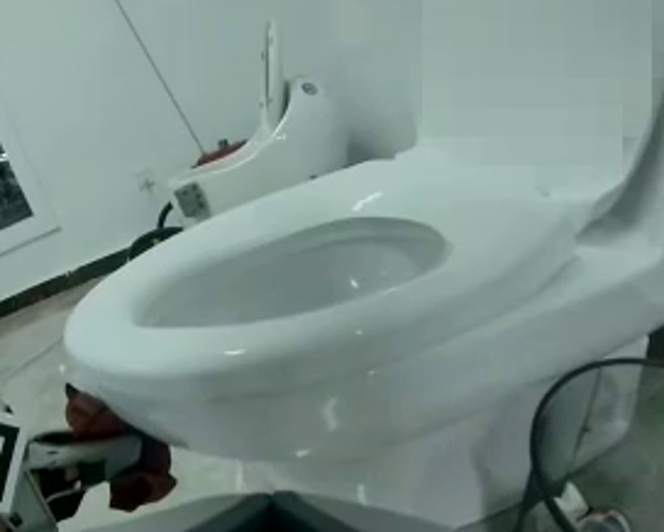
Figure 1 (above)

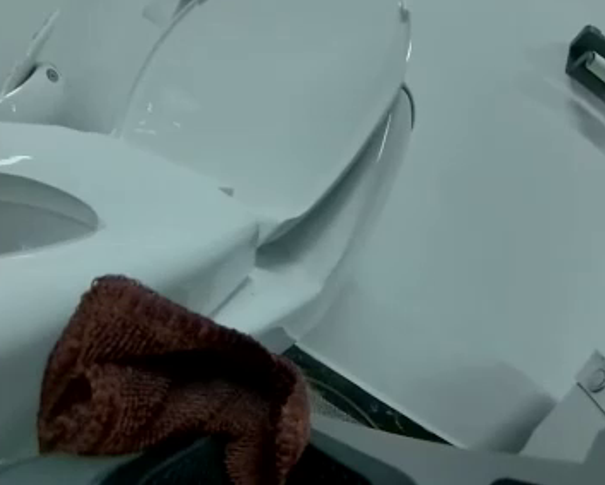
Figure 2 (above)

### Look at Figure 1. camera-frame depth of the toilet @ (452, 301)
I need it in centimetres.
Close to 21.4cm.

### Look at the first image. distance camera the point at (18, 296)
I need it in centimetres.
It's 162.1cm away.

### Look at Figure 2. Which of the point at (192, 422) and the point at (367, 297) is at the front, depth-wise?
The point at (192, 422) is nearer.

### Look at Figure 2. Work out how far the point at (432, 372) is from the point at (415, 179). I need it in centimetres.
About 45.8cm.

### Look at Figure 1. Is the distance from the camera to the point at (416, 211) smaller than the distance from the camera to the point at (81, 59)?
Yes

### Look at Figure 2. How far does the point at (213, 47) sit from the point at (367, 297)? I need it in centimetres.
About 57.1cm apart.

